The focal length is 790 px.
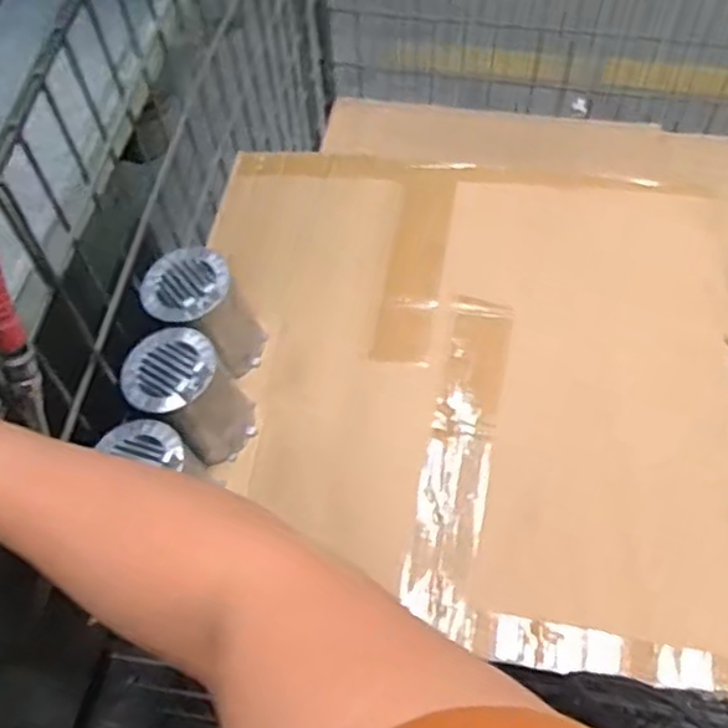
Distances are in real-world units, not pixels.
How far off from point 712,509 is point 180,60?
0.677 metres

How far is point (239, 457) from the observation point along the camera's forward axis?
774 mm

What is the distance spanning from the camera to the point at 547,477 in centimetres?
74.9

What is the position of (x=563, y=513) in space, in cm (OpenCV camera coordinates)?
(18.9, 14.3, 73.4)

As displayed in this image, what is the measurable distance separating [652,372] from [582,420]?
0.313ft

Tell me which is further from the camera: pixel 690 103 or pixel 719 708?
pixel 690 103

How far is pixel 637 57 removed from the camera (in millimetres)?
1253

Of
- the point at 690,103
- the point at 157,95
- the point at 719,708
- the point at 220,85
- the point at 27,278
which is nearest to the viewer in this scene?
the point at 27,278

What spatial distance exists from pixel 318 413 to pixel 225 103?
40.3 cm

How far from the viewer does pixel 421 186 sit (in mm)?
941

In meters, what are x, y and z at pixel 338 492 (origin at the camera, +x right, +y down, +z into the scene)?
(-0.024, 0.124, 0.743)

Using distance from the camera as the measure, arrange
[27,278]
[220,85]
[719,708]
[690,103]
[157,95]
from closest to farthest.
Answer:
[27,278] → [719,708] → [157,95] → [220,85] → [690,103]

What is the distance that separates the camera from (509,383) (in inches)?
31.24

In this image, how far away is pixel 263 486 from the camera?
2.423 ft

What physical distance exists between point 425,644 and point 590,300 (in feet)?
2.112

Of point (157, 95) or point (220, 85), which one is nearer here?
point (157, 95)

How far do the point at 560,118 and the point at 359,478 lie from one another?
2.834ft

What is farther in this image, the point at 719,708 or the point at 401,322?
the point at 401,322

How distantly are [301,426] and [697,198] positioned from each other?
1.710ft

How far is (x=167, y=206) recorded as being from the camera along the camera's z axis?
81.0cm

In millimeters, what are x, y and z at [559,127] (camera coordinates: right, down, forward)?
(334, -399, 1360)

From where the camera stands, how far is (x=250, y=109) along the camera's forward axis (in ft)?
3.346

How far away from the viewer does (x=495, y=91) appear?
1.344 m
